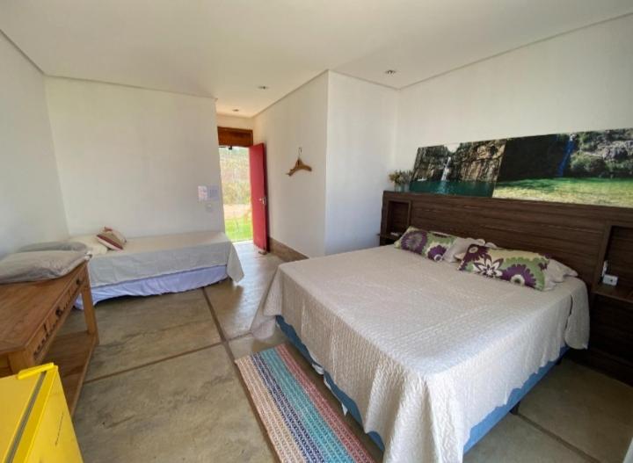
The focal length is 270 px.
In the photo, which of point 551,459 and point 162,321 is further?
point 162,321

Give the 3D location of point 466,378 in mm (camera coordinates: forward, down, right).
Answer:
(1177, 642, 655)

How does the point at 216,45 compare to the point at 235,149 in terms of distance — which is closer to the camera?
the point at 216,45

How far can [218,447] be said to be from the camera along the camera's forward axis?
149 centimetres

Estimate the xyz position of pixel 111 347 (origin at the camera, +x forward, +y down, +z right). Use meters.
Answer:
(2.32, 1.00, -1.77)

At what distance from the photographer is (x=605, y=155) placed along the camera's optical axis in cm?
202

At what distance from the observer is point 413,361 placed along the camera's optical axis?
3.88ft

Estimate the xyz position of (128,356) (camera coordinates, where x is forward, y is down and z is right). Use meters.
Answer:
(2.21, 1.02, -1.54)

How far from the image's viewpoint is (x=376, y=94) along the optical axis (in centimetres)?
342

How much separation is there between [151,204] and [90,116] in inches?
49.8

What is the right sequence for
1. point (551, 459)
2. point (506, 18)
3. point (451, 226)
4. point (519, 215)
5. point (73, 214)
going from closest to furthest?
point (551, 459)
point (506, 18)
point (519, 215)
point (451, 226)
point (73, 214)

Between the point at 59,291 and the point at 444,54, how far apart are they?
3522mm

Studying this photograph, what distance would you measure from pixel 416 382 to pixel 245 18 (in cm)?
257

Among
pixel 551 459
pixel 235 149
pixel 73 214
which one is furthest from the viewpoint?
pixel 235 149

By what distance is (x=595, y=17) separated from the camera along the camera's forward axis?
6.31ft

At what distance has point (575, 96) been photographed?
2.14m

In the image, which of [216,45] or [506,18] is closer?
[506,18]

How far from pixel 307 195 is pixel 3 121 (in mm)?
2953

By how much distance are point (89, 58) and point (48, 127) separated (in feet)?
3.74

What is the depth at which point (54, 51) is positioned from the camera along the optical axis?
2.55m

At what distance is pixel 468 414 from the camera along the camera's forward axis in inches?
47.1

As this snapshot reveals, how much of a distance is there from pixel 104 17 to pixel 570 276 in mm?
4083

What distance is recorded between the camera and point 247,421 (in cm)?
164
